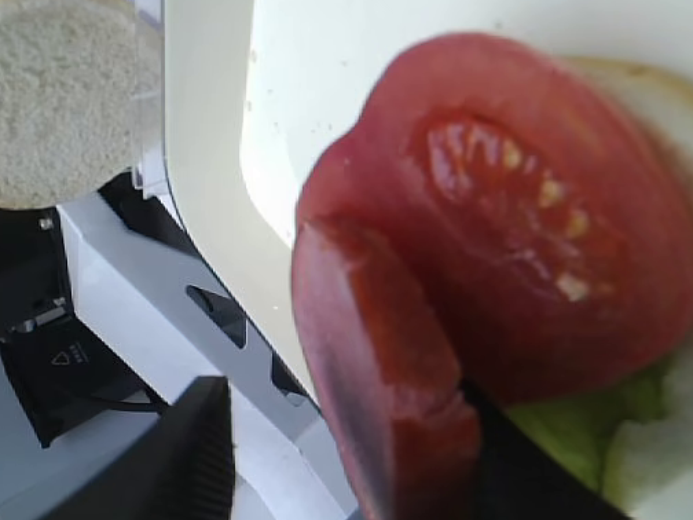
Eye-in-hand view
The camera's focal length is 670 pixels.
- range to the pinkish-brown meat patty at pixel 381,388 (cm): 9.1
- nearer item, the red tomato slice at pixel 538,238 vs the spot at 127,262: red tomato slice at pixel 538,238
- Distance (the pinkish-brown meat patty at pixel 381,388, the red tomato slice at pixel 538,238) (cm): 3.4
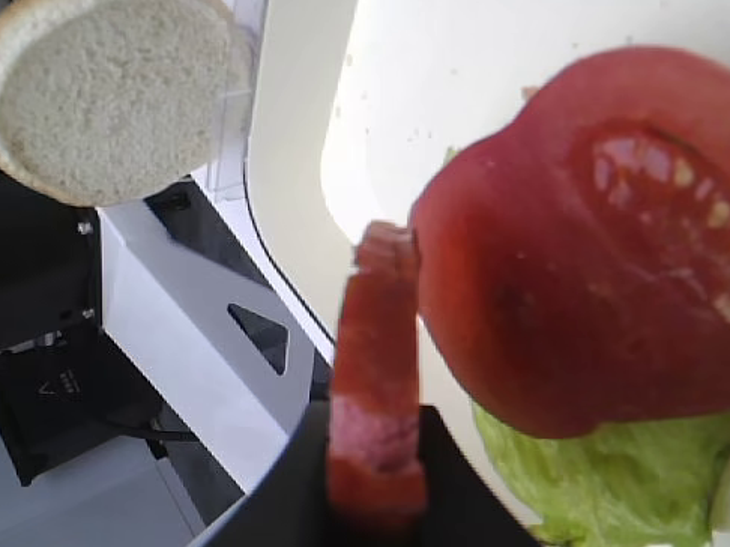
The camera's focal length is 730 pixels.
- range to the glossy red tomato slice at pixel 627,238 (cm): 11.8
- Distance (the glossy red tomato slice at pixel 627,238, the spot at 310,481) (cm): 6.4
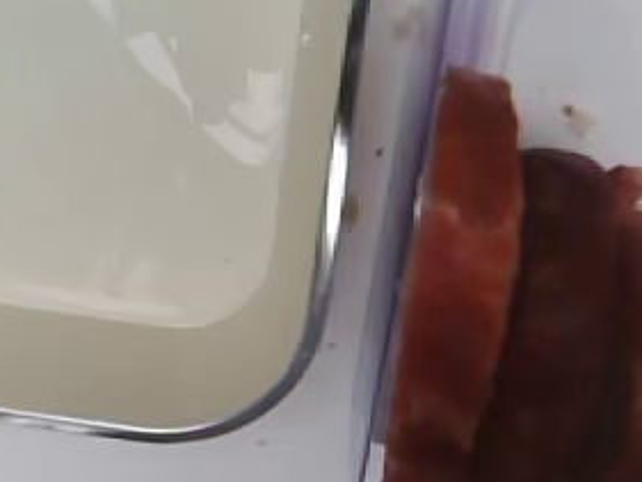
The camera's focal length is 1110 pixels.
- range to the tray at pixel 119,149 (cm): 20.3
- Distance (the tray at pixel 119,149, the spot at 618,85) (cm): 8.9
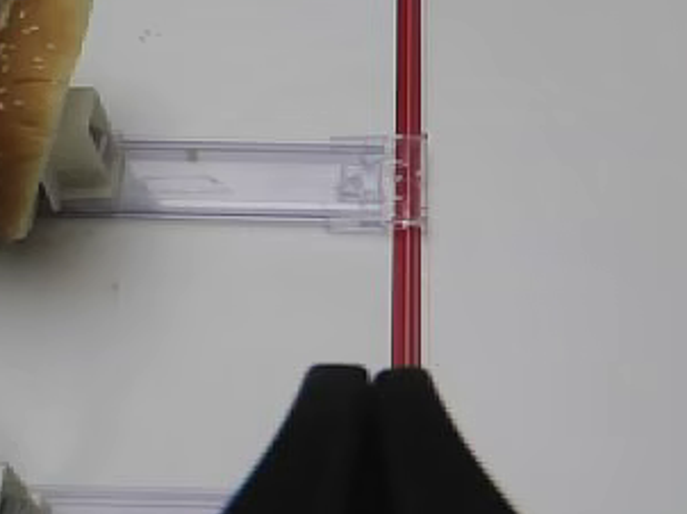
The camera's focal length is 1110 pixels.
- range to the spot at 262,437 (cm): 36.0
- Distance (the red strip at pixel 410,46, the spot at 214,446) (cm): 18.0
